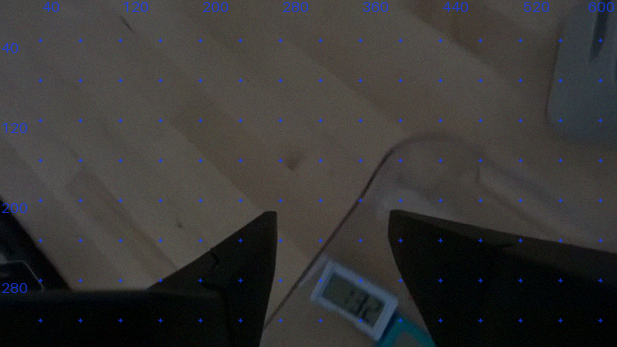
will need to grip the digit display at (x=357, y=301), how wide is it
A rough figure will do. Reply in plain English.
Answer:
For the digit display at (x=357, y=301), the width is 4 cm.
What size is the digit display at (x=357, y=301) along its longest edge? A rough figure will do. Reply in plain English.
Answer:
The real-world length of the digit display at (x=357, y=301) comes to approximately 6 cm.
